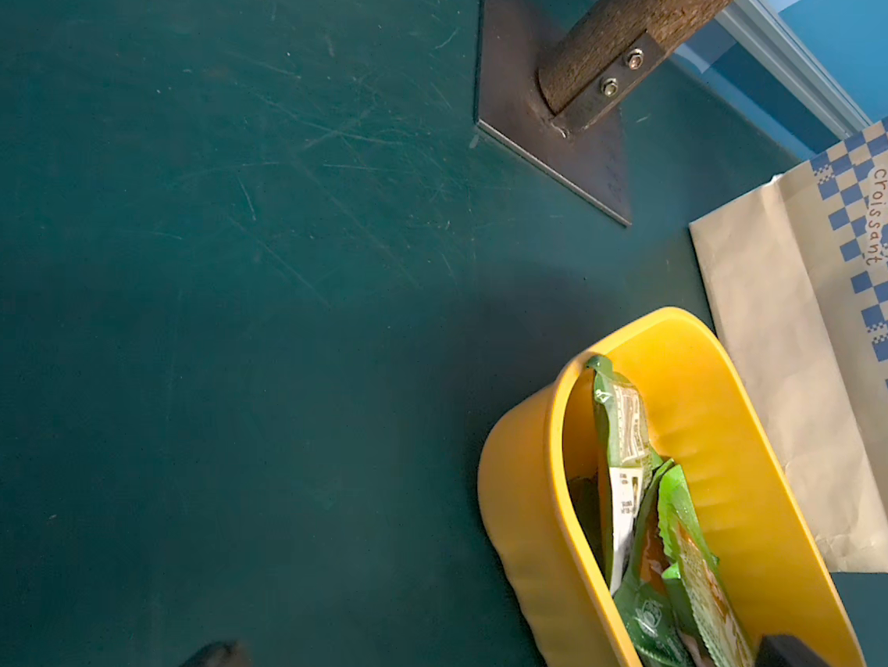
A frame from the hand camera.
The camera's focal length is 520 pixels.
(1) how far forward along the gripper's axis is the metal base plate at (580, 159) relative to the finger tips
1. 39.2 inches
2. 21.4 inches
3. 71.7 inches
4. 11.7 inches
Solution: 4
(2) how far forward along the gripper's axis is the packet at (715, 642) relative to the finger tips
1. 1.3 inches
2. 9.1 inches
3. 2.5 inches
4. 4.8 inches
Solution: 3
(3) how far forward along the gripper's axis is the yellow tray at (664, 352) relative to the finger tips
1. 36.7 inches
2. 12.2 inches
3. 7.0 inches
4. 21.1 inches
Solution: 3
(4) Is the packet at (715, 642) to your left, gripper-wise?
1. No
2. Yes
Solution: 1
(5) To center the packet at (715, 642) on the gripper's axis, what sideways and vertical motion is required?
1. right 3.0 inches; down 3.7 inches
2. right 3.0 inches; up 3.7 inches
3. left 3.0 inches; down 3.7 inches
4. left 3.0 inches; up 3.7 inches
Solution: 1
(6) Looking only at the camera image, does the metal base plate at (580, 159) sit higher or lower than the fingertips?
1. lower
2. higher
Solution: 2
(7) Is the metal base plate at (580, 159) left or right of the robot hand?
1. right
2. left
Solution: 1
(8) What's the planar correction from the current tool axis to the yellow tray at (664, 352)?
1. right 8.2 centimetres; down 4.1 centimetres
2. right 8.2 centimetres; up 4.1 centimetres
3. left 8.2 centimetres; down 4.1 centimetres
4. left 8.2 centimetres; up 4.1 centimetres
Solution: 1
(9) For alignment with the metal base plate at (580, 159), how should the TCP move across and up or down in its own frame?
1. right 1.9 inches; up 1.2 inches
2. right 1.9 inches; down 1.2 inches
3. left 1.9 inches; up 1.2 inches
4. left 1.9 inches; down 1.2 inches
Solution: 1
